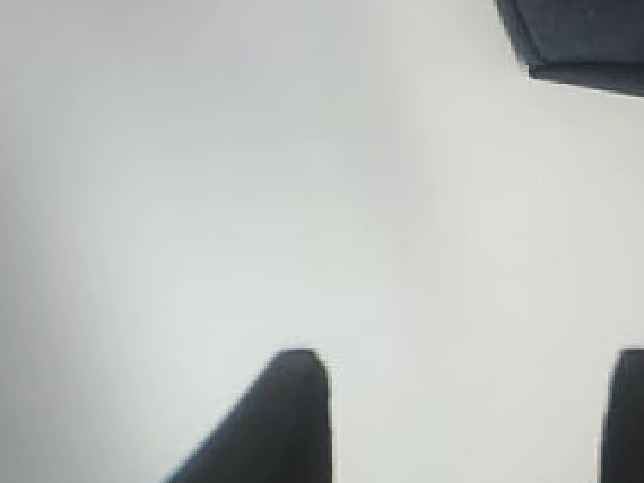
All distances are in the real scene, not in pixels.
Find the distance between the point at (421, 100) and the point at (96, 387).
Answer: 13.5 cm
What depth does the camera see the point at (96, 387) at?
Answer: 35.3 cm
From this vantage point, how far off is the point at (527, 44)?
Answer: 36.6 cm
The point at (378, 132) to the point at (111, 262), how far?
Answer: 9.3 cm
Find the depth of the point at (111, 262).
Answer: 34.6 cm
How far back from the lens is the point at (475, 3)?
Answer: 36.5 cm
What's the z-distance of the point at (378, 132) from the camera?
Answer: 36.4 cm
